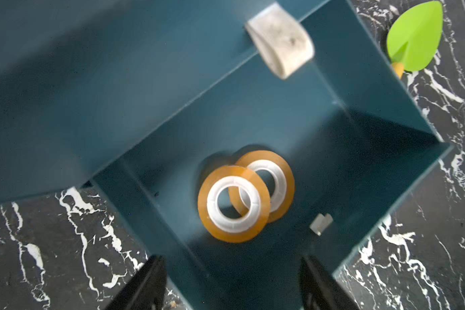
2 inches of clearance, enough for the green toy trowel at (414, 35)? no
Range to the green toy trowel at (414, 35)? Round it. 12 inches
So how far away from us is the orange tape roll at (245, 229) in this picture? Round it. 8 inches
